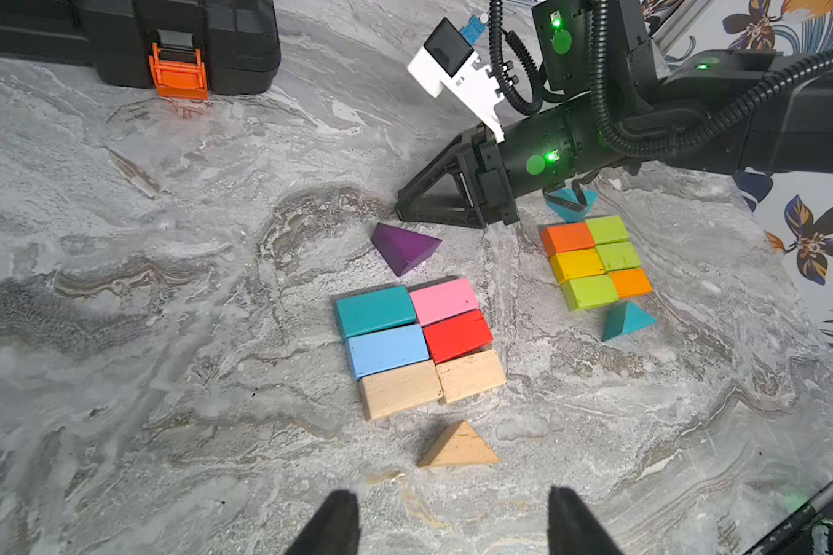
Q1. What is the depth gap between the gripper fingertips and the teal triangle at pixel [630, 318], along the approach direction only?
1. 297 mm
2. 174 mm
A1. 1

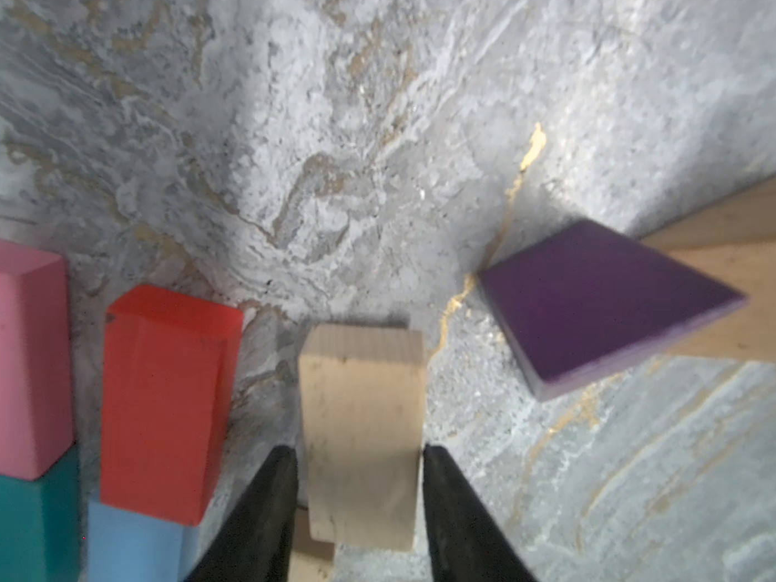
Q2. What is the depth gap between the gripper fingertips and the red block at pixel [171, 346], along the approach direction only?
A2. 8 mm.

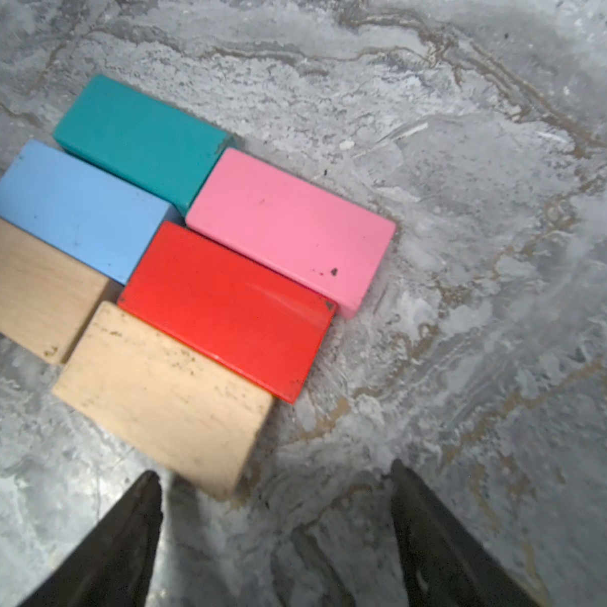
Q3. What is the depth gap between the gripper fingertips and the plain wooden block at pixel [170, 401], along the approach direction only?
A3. 8 mm.

